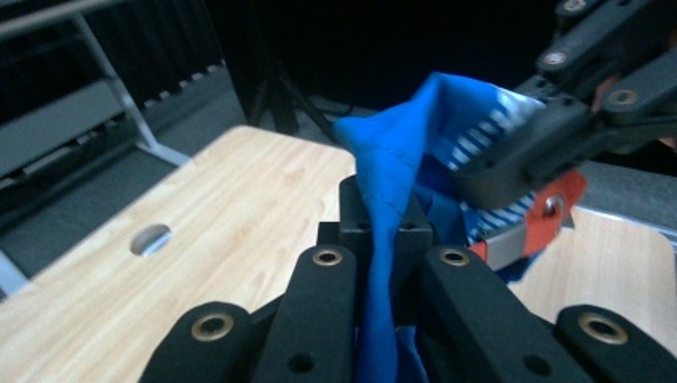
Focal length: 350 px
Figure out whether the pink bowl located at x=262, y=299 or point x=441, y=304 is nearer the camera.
I can't answer that: there isn't a pink bowl in the photo.
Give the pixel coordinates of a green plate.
I can't answer that: there isn't a green plate in the photo.
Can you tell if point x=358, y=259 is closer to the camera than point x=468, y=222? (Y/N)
Y
